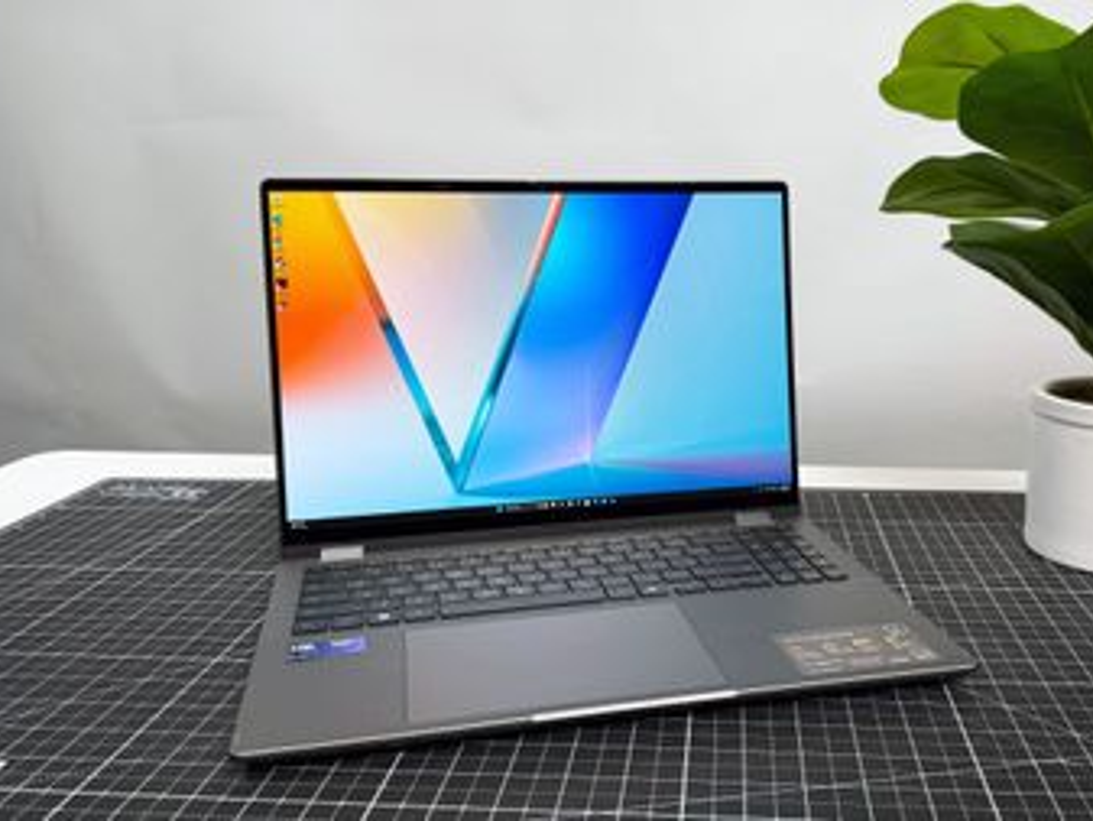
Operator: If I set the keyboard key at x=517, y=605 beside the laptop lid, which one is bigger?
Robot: The laptop lid.
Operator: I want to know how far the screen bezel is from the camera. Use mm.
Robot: 863 millimetres.
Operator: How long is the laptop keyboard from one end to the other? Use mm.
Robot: 315 millimetres.
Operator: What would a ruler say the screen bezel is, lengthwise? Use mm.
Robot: 326 millimetres.
